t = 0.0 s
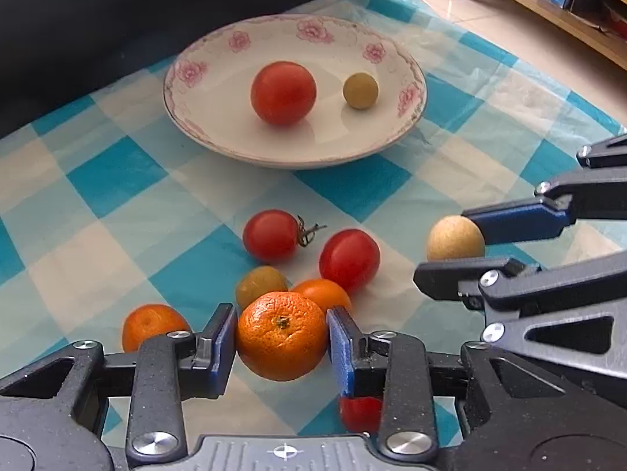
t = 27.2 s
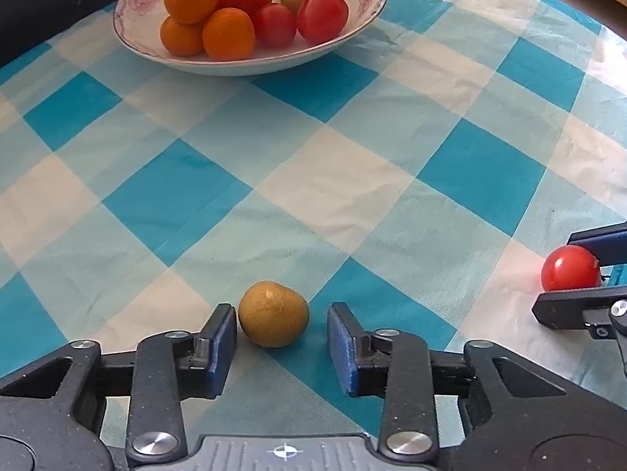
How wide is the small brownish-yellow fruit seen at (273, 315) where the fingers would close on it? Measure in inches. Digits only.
1
